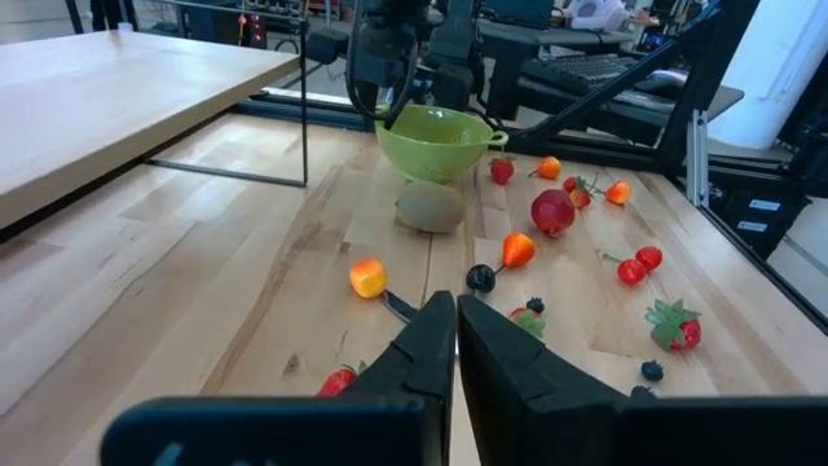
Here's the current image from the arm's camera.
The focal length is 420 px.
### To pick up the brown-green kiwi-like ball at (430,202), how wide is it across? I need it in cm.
Around 6.8 cm, I'd say.

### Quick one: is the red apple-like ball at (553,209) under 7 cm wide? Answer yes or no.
yes

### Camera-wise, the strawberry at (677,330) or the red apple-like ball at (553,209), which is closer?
Closer: the strawberry

